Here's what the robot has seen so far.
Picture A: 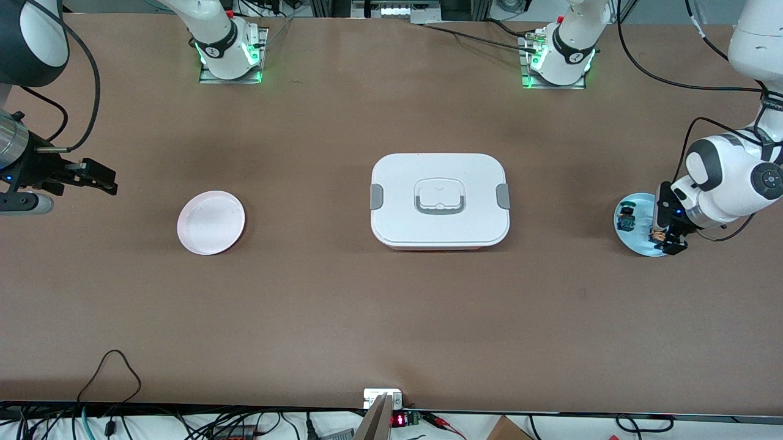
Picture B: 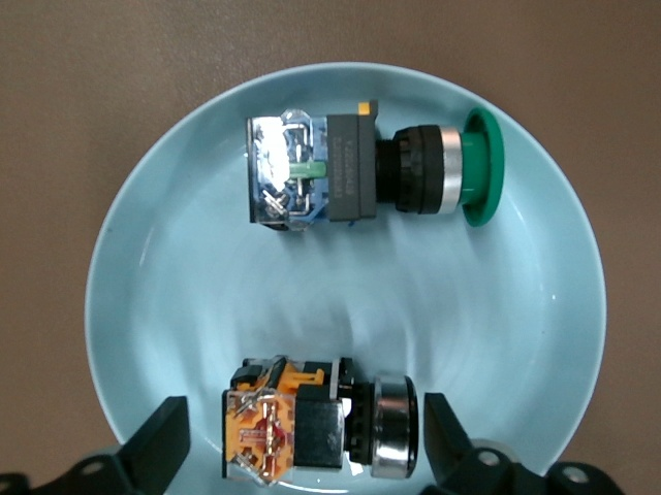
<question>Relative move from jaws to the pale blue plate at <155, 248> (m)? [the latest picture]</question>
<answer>left by 0.057, up by 0.065, back by 0.007</answer>
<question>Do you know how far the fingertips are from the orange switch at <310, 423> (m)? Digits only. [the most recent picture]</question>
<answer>0.030</answer>
